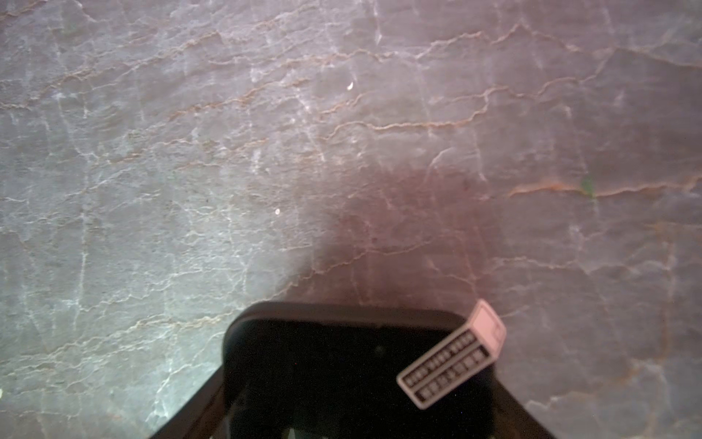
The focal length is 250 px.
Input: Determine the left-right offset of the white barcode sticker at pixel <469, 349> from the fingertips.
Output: Roughly 3.1 centimeters to the right.
